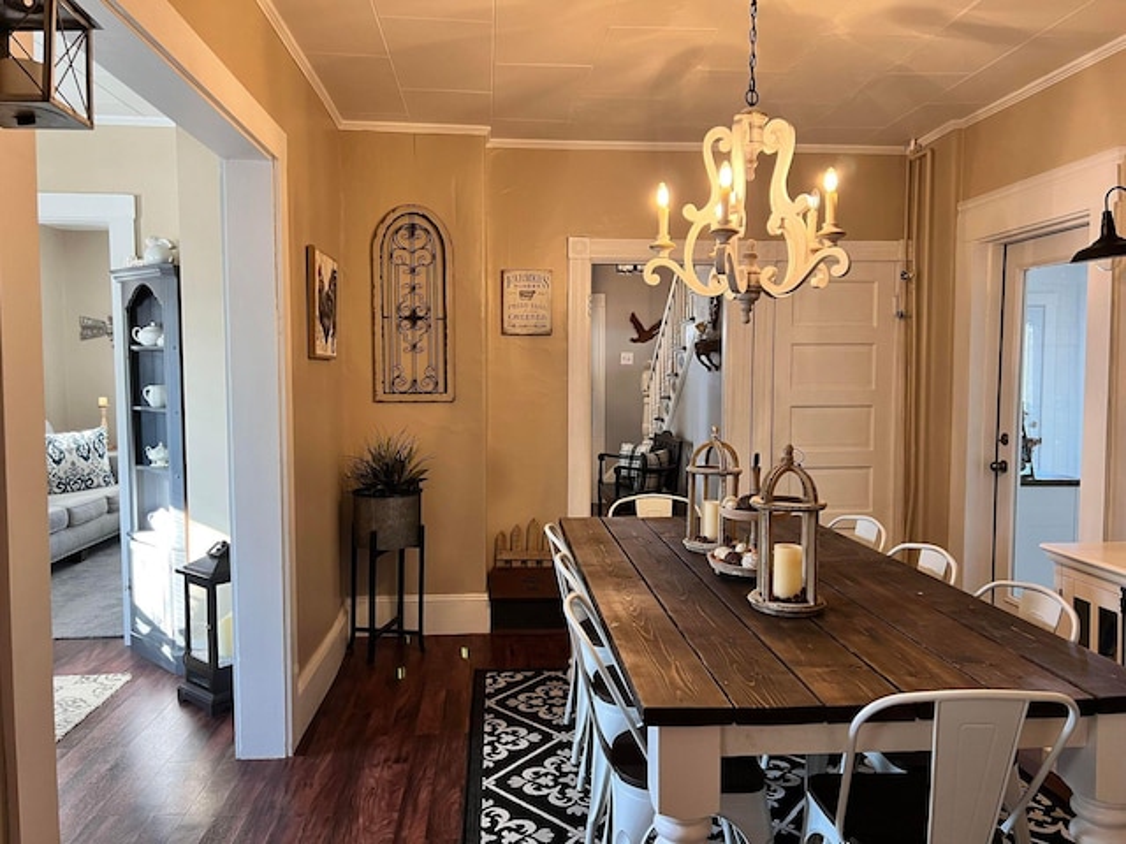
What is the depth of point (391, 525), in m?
3.72
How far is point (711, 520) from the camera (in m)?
2.71
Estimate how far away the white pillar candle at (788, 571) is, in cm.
198.8
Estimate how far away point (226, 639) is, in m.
3.16
